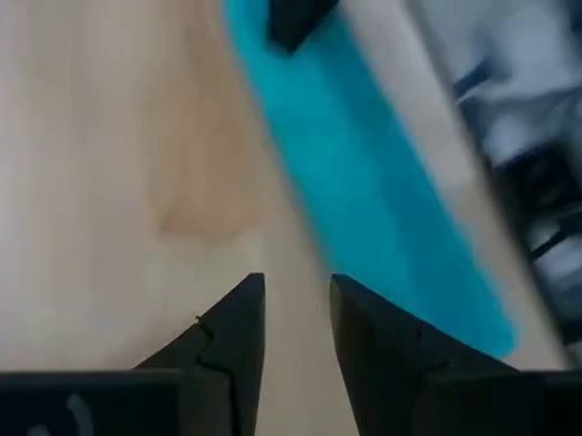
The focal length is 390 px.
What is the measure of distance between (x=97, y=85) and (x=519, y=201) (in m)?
0.25

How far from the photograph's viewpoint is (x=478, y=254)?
0.778ft

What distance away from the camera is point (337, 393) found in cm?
15.1

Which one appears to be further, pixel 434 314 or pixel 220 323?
pixel 434 314

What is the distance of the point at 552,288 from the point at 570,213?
0.06 meters

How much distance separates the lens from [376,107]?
0.23 metres

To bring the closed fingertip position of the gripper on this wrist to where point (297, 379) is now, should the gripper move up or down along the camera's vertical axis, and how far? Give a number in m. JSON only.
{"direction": "down", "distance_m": 0.039}

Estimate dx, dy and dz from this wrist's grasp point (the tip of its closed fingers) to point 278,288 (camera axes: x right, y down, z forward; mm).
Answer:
(-7, 7, 43)

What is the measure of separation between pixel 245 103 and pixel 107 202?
0.08m

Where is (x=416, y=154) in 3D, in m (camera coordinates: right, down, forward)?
(0.072, -0.037, 0.233)

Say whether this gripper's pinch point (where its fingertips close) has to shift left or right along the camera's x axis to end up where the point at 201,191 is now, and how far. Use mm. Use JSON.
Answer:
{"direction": "left", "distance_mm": 36}

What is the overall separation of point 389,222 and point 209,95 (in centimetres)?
10.6

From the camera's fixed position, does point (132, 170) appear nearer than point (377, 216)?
Yes

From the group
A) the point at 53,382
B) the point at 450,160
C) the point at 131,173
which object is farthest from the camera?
the point at 450,160

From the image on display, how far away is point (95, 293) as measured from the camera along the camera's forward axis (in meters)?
0.12

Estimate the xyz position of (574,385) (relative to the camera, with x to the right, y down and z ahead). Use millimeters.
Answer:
(25, 15, 36)

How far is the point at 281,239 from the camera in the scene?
162 mm

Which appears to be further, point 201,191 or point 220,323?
point 201,191

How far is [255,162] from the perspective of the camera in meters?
0.17

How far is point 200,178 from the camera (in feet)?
0.49

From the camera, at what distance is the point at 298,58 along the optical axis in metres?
0.21

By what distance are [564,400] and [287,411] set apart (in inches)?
4.54

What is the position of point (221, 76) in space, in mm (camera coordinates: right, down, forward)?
(-32, -64, 176)

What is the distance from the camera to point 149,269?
128 millimetres

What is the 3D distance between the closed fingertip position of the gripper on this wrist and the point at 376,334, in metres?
0.04

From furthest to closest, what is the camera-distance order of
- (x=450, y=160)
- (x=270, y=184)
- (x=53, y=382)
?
1. (x=450, y=160)
2. (x=270, y=184)
3. (x=53, y=382)

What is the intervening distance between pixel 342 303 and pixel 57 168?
0.10 m
